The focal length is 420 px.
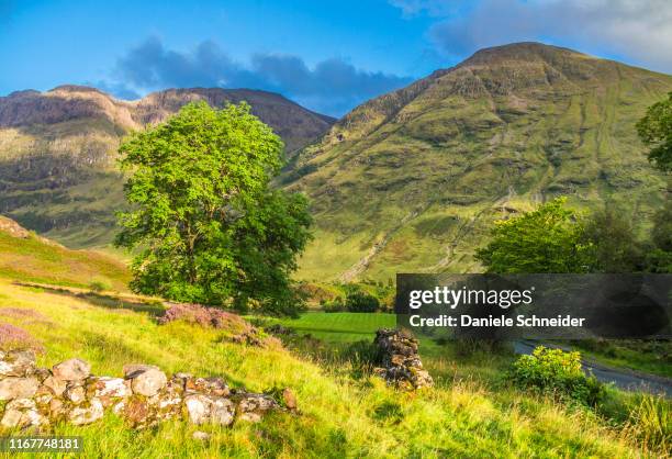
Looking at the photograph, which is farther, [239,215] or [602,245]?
[602,245]

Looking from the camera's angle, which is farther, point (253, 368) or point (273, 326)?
point (273, 326)

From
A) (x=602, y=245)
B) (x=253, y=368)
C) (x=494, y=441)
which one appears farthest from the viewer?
(x=602, y=245)

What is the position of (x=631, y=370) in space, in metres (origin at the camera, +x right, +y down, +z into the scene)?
(24.62, 11.74, 34.97)

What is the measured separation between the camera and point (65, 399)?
7.41 m

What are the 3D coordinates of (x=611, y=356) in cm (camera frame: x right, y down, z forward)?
(2759, 1272, 4216)

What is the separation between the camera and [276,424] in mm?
8586

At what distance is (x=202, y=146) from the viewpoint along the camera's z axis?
26.6 meters

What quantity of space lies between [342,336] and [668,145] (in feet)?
104

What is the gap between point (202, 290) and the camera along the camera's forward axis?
82.0ft

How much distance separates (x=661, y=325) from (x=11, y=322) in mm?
58674

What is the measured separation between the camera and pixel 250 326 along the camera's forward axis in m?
21.7

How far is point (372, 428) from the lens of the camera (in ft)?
30.6

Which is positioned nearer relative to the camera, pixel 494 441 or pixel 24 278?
pixel 494 441

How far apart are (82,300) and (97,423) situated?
978 inches

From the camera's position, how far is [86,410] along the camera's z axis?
24.3ft

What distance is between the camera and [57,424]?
7.02 metres

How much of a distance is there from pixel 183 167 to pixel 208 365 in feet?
48.6

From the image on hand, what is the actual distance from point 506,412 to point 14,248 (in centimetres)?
7017

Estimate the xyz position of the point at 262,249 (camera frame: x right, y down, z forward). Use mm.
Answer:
(-4990, 1388, 28719)

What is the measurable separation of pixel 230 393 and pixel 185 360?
5.30 metres

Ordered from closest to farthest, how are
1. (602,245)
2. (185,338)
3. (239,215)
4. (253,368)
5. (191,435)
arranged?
1. (191,435)
2. (253,368)
3. (185,338)
4. (239,215)
5. (602,245)

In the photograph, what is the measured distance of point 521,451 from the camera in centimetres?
901
